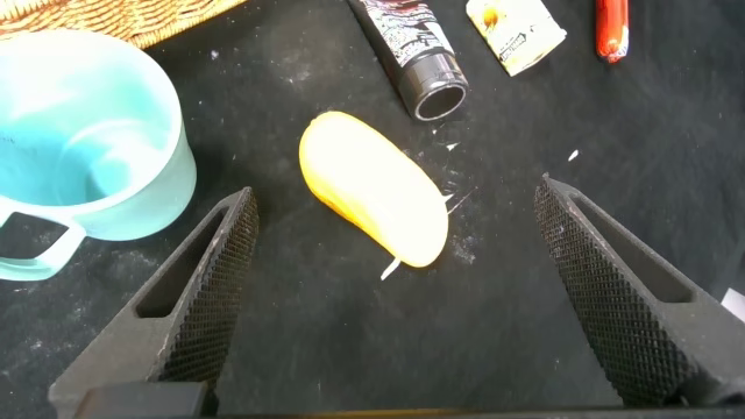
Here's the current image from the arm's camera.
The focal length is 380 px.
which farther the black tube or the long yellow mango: The black tube
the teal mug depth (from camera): 0.23 m
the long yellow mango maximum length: 0.11 m
